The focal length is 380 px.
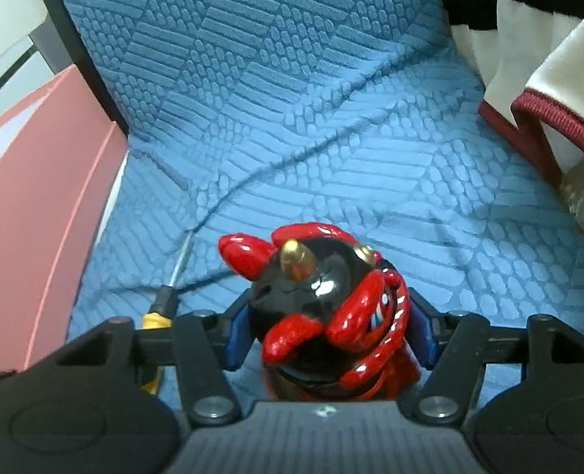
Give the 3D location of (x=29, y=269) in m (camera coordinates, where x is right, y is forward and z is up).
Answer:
(-0.200, 0.240, -0.028)

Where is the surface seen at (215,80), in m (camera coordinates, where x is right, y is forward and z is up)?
(-0.080, 0.356, 0.155)

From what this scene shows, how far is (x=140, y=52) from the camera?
33.6 cm

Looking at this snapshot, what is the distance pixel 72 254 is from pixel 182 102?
18.8cm

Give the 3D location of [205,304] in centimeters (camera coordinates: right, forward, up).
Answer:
(-5.4, 23.3, -4.2)

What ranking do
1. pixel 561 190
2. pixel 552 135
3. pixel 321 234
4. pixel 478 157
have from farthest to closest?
pixel 478 157
pixel 561 190
pixel 552 135
pixel 321 234

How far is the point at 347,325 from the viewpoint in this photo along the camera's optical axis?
0.095m

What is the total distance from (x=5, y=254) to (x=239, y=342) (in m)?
0.223

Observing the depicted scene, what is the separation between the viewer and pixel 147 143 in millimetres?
390

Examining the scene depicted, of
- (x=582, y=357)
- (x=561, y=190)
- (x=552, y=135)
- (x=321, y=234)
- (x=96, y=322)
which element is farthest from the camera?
(x=96, y=322)

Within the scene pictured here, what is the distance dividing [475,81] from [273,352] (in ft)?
0.935

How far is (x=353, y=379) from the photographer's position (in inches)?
4.00

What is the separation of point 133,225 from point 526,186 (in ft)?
0.990

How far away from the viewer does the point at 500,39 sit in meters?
0.201

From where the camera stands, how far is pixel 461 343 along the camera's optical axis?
0.256ft

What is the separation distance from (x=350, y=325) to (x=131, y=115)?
375mm

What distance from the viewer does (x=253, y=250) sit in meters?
0.120

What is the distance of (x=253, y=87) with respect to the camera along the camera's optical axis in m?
0.352

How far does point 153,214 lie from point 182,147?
0.092 metres

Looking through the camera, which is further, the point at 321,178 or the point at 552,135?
the point at 321,178

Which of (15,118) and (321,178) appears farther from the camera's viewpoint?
(15,118)

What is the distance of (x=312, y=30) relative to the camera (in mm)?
319

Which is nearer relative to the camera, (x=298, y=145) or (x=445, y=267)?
(x=445, y=267)
